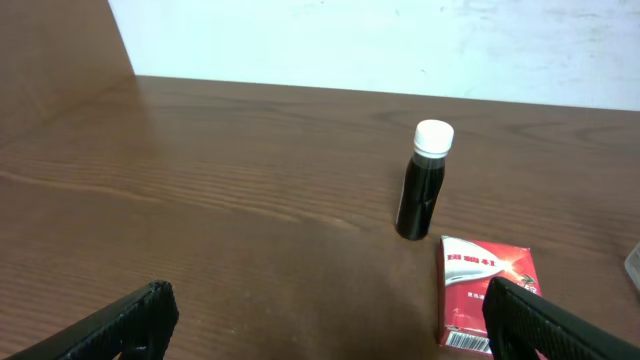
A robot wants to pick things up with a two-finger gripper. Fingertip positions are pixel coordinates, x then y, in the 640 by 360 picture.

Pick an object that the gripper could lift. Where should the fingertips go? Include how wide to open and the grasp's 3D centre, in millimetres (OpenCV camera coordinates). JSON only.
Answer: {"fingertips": [[398, 154], [459, 166]], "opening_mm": 50, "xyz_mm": [89, -17, 272]}

